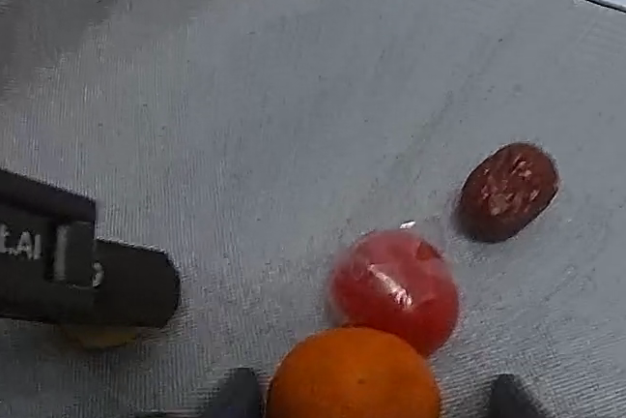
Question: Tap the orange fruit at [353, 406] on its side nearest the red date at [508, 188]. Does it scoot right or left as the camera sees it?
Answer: left

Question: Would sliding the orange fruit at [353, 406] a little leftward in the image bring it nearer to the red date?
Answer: no

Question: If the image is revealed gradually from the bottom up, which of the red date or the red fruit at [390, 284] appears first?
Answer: the red fruit

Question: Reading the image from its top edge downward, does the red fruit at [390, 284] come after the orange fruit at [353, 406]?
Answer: no

